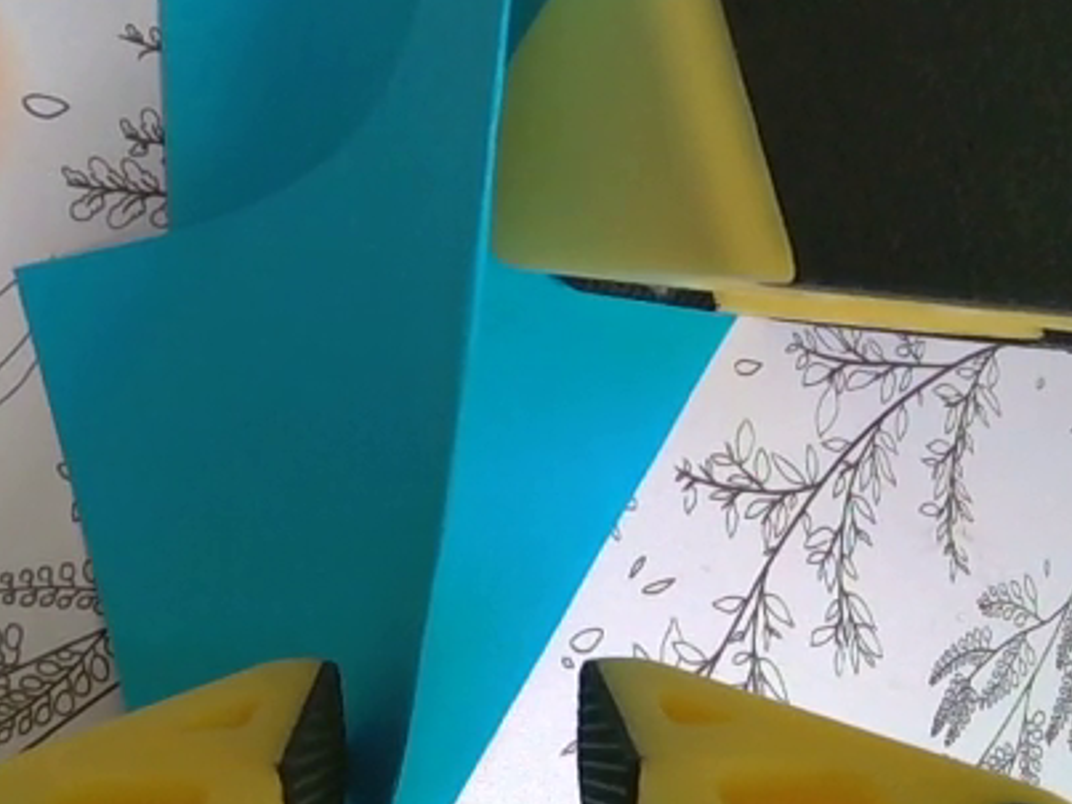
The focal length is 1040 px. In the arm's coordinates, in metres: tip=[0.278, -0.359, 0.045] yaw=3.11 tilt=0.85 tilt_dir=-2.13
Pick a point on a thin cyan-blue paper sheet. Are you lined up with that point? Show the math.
Thin cyan-blue paper sheet: at (360, 443)
Spot straight below the gripper: (429, 697)
Error right in the picture ≈ -0.009 m
Error up in the picture ≈ 0.023 m
Picture right, in the arm's axes = (cos(yaw), sin(yaw)) = (cos(3.11), sin(3.11)) = (-1.000, 0.032)
Picture up, in the arm's axes = (-sin(yaw), cos(yaw)) = (-0.032, -1.000)
Move = error right × picture right + error up × picture up = -0.009 × (-1.000, 0.032) + 0.023 × (-0.032, -1.000) = (0.008, -0.023) m
New position = tip + move = (0.278, -0.359) + (0.008, -0.023) = (0.286, -0.382) m
Length of the move = √(0.008² + (-0.023)²) = 0.024 m
Lined up (within 0.02 m)? 0.024 ≥ 0.02, so no
